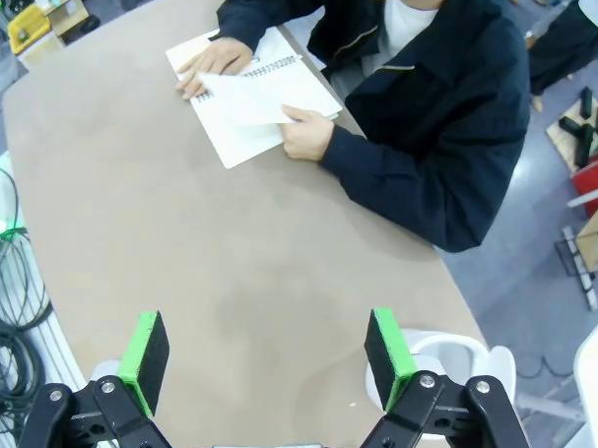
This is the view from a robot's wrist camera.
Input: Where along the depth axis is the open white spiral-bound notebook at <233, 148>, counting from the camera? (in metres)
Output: around 0.558 m
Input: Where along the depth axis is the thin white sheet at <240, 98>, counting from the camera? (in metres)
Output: around 0.557 m
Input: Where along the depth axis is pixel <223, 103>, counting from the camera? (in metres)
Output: around 0.550 m
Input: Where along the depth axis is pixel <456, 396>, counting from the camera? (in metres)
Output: around 0.088 m
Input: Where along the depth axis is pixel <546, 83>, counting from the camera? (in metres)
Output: around 1.485 m
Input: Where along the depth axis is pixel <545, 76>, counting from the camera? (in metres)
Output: around 1.430 m
